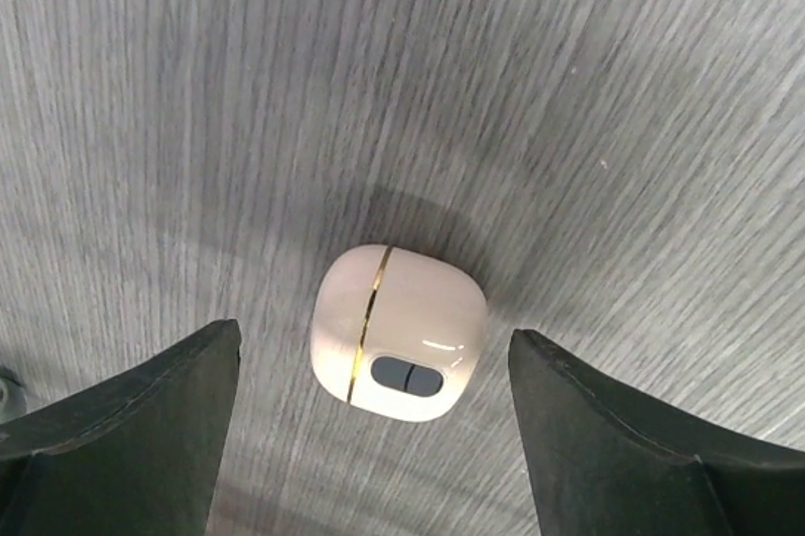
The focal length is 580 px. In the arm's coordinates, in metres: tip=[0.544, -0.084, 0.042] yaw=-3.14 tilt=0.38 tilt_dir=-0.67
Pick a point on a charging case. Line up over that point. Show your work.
Charging case: pixel (399, 319)
Where the gripper would land: (372, 343)
Offset right in the picture ≈ 0.008 m
Offset up in the picture ≈ 0.012 m
Picture right, in the arm's axes = (cos(yaw), sin(yaw)) = (cos(-3.14), sin(-3.14)) = (-1.000, -0.002)
Picture up, in the arm's axes = (-sin(yaw), cos(yaw)) = (0.002, -1.000)
Move = offset right × picture right + offset up × picture up = 0.008 × (-1.000, -0.002) + 0.012 × (0.002, -1.000) = (-0.008, -0.012) m
Goal = tip + move = (0.544, -0.084) + (-0.008, -0.012) = (0.536, -0.096) m
Distance to move = √((-0.008)² + (-0.012)²) = 0.014 m
Lined up before the move (within 0.02 m)? 0.014 < 0.02, so yes
